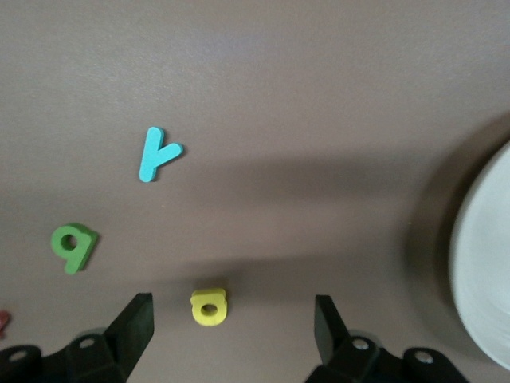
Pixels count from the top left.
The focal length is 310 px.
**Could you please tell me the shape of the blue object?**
Like a letter Y

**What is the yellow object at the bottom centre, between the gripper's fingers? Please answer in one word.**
Letter

**The gripper tips — how far from the spot @ (486, 272)? Use a full sentence.**
The spot @ (486, 272) lies roughly 177 millimetres from the fingertips.

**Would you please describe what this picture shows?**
A robot gripper is above a grey-brown surface with blue, green and yellow letter shapes, part of a small red object at the left edge, and part of a round white object at the right edge.

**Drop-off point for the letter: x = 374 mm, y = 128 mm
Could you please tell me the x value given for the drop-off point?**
374 mm

